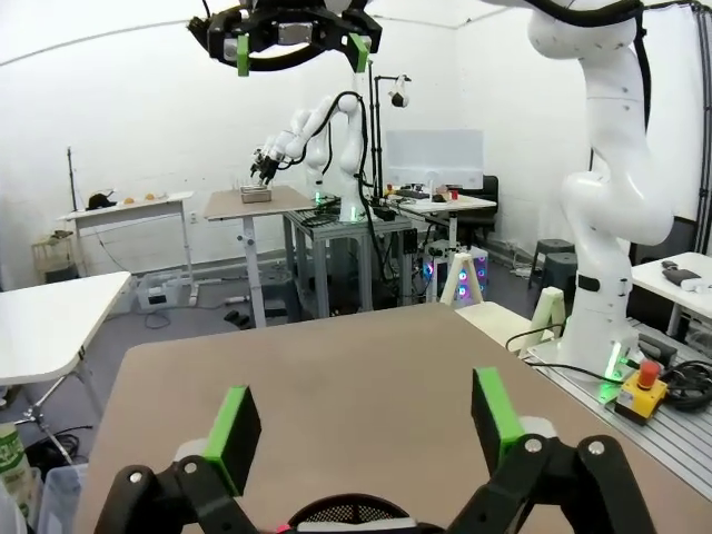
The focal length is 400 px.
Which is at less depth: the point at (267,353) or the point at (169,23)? The point at (267,353)
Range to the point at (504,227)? Roughly 3.98m
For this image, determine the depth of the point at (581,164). Roughly 2.88m
